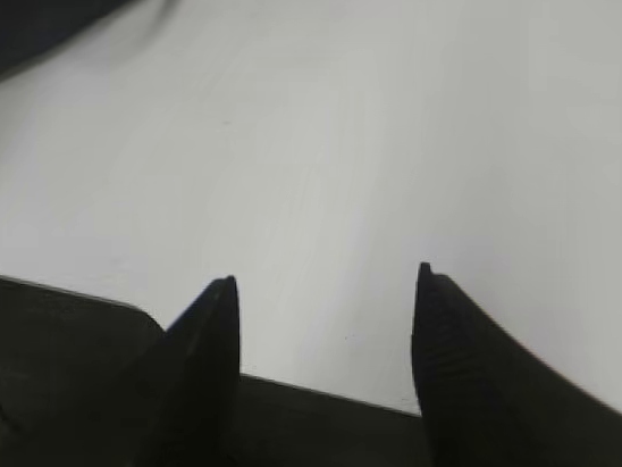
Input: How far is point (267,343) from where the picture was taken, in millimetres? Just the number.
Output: 351
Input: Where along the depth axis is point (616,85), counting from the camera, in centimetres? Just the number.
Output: 39.4
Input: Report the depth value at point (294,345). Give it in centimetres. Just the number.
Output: 34.9
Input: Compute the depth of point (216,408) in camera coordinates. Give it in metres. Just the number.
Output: 0.103
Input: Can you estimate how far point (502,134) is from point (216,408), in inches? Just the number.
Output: 13.3
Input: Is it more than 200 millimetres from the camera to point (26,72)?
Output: yes
